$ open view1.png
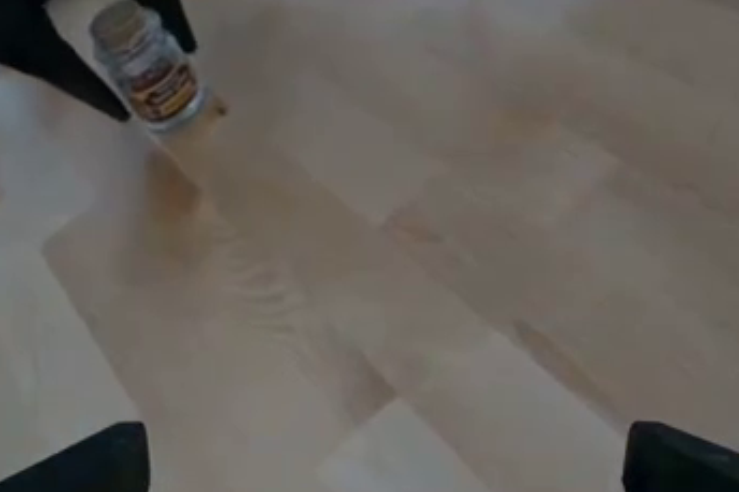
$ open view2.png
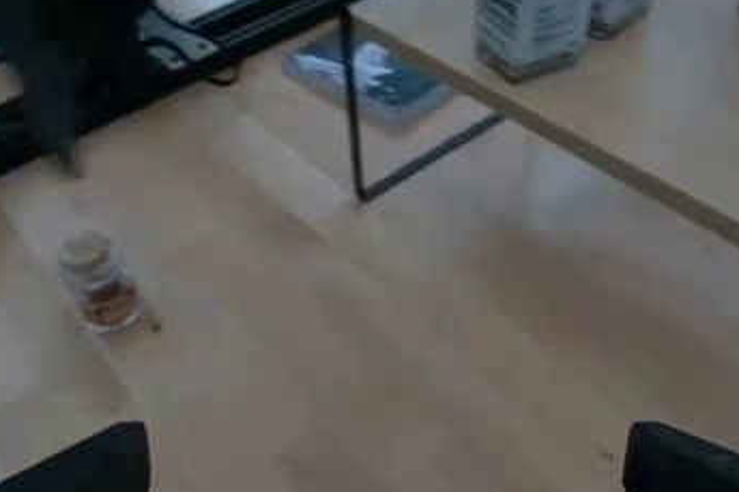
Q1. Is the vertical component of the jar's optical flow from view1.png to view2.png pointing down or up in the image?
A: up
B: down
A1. B: down

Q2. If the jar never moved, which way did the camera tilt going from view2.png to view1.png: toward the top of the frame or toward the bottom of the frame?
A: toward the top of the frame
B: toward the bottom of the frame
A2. B: toward the bottom of the frame

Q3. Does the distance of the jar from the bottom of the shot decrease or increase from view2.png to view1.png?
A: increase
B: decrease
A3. A: increase

